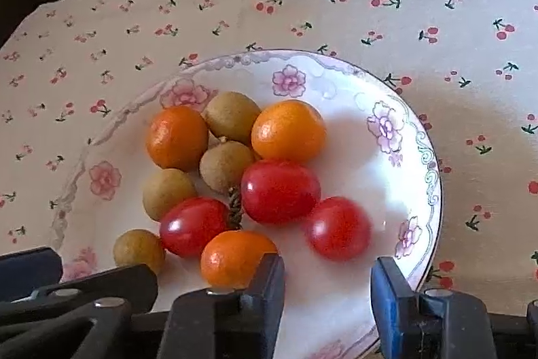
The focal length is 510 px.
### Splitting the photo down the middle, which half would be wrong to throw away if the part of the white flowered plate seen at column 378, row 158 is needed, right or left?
Right.

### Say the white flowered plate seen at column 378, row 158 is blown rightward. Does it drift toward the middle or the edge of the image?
The edge.

